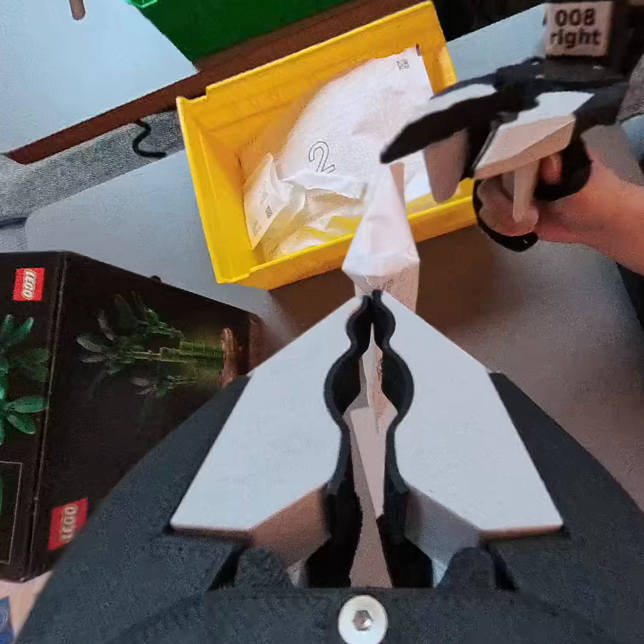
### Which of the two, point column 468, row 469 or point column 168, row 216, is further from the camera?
point column 168, row 216

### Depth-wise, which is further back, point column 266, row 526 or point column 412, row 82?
point column 412, row 82

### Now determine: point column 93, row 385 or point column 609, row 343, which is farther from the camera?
point column 609, row 343

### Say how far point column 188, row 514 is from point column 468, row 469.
about 4.7 cm

